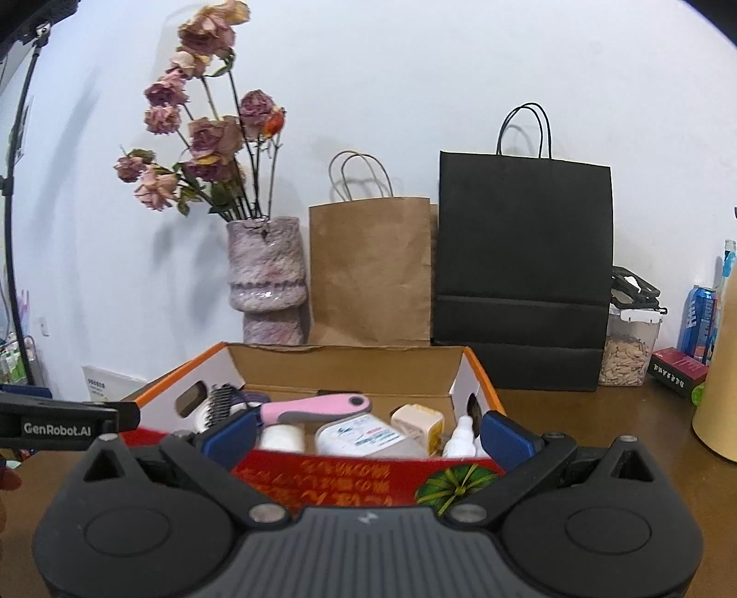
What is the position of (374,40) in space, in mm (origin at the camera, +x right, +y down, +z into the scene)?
(8, -537, 457)

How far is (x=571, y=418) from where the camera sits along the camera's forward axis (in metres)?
0.363

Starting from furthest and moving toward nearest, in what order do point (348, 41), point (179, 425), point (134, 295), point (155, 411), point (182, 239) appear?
point (134, 295), point (182, 239), point (348, 41), point (179, 425), point (155, 411)

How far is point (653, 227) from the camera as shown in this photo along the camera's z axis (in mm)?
430

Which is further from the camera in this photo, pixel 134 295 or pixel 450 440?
pixel 134 295

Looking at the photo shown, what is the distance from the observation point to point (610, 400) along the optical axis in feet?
1.286

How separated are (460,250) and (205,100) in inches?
25.33

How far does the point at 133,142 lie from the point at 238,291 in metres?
0.608

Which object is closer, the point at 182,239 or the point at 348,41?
the point at 348,41

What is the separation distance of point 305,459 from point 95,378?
3.765 ft

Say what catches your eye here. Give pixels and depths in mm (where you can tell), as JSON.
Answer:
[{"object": "brush", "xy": [317, 407], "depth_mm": 331}, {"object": "box", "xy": [369, 474], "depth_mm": 214}, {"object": "can", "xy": [700, 322]}, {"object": "cream thermos", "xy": [720, 382]}, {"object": "jar", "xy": [630, 344], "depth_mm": 406}]

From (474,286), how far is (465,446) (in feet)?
0.781

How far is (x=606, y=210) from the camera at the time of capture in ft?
1.186

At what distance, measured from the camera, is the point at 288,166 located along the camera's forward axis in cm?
56.7

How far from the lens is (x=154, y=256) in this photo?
70.3 cm

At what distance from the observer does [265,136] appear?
337 millimetres

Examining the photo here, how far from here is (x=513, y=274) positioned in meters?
0.425

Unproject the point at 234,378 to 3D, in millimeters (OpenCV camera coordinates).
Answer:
(-186, 63, 443)
